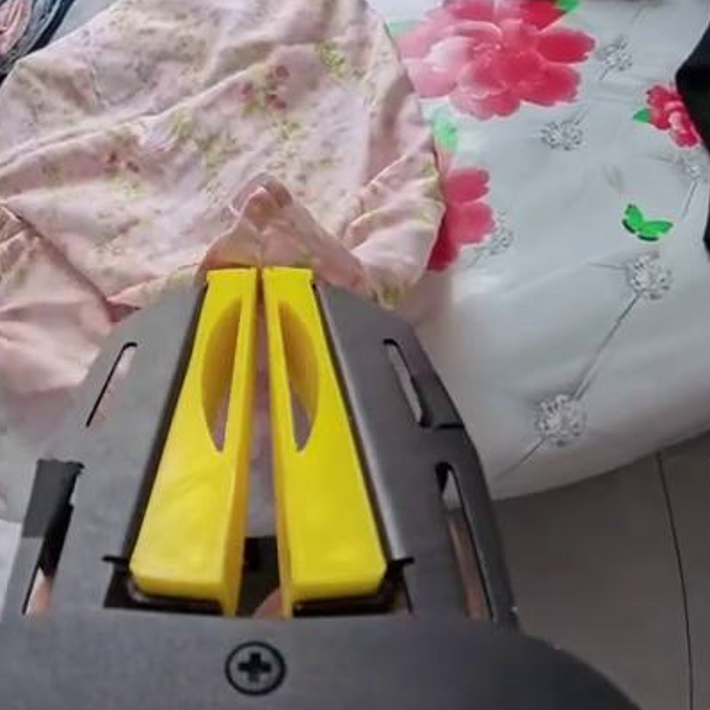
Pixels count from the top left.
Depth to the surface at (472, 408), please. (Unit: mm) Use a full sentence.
Along the camera's viewing axis, the surface at (472, 408) is 327 millimetres out.
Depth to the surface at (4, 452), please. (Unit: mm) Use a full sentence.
Along the camera's viewing axis, the surface at (4, 452) is 392 millimetres out.
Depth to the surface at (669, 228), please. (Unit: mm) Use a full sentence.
Along the camera's viewing axis, the surface at (669, 228) is 329 millimetres out.
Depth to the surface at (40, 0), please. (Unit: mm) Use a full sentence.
Along the camera's viewing axis, the surface at (40, 0) is 646 millimetres out.
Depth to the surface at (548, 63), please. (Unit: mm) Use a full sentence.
Along the camera's viewing axis, the surface at (548, 63) is 399 millimetres out.
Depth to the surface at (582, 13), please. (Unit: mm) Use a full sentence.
Along the camera's viewing axis, the surface at (582, 13) is 408 millimetres out.
